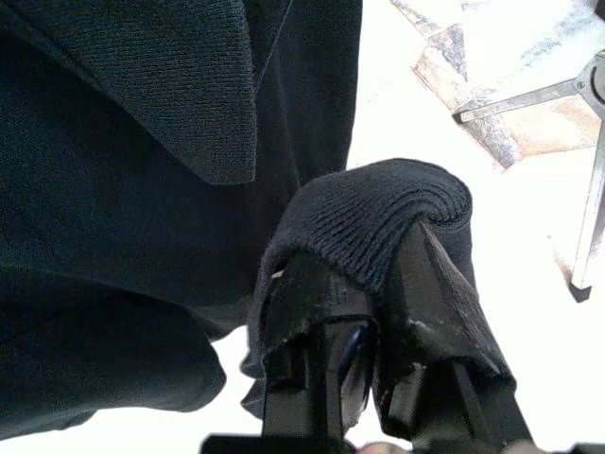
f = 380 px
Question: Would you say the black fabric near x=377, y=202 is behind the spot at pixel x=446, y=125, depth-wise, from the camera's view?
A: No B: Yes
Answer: A

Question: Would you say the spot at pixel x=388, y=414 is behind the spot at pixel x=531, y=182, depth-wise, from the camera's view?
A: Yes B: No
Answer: B

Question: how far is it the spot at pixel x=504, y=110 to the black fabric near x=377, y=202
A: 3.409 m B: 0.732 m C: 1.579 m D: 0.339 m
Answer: B

